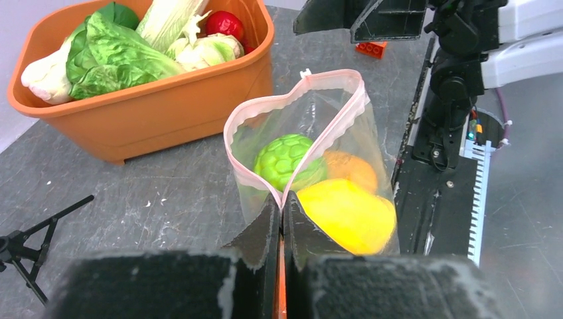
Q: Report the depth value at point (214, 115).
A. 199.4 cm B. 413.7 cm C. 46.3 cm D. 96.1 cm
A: C.
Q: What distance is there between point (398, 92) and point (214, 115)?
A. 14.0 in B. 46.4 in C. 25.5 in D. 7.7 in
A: A.
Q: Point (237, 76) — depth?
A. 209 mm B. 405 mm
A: B.
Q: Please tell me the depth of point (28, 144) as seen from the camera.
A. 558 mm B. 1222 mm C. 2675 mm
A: A.
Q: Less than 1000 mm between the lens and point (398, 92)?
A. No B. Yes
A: B.
